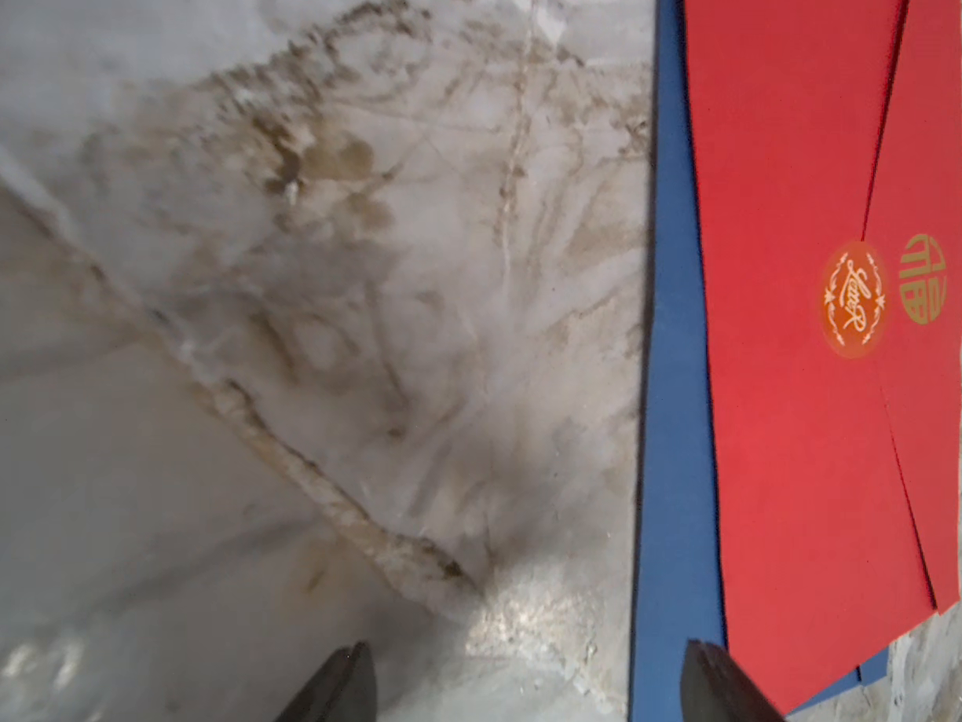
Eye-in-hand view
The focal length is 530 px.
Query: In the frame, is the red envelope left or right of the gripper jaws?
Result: right
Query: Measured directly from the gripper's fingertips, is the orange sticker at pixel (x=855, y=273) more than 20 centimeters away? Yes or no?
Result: no
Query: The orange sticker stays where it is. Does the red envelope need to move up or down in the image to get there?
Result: down
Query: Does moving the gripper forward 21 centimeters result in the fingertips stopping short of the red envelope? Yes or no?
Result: no
